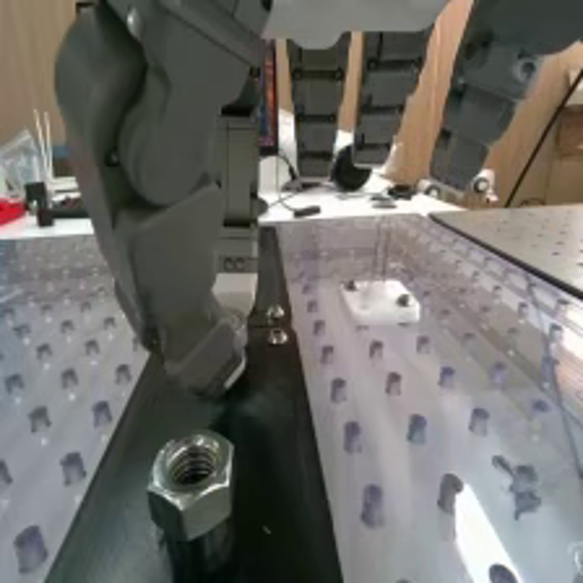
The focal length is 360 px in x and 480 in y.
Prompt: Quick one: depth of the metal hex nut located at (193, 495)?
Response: 0.076 m

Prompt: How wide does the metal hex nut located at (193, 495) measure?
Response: 0.018 m

